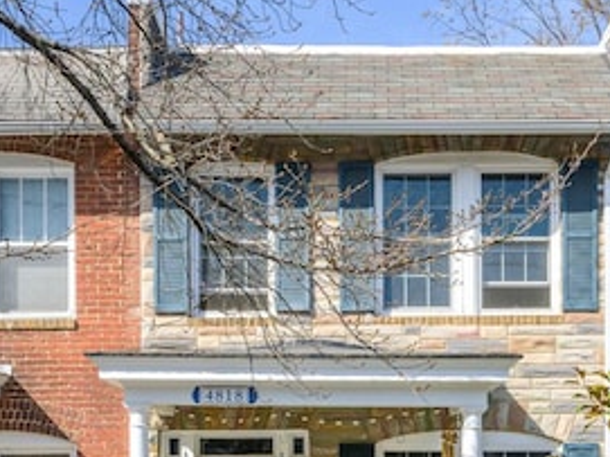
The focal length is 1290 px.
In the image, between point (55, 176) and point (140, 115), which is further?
point (55, 176)

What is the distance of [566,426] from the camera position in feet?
45.3

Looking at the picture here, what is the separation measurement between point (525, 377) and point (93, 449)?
4.78 m

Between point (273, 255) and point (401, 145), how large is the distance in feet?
24.7

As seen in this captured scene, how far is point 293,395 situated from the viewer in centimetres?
1295

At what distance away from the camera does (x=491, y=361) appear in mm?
12662

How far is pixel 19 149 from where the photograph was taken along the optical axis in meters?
14.4

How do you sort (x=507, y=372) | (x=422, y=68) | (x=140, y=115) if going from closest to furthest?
1. (x=140, y=115)
2. (x=507, y=372)
3. (x=422, y=68)

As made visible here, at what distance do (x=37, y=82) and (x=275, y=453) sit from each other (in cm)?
482

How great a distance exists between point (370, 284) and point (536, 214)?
5916 millimetres

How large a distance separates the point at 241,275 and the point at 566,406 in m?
7.59

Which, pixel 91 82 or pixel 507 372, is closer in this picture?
pixel 91 82

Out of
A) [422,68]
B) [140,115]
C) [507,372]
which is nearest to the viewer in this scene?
[140,115]

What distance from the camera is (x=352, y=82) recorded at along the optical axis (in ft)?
48.9

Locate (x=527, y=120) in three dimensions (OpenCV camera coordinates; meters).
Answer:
(2.35, -1.14, 13.56)

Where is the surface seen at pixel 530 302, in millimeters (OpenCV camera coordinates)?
(2465, 812, 14034)

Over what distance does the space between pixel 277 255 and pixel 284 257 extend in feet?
0.33

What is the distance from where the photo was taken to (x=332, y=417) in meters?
14.2

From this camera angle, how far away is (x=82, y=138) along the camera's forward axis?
557 inches

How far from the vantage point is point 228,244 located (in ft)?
22.0

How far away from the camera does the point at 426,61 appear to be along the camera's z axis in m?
15.6

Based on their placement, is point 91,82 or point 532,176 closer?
point 91,82

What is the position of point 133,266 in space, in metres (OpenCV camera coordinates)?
(-1.86, 0.42, 14.28)
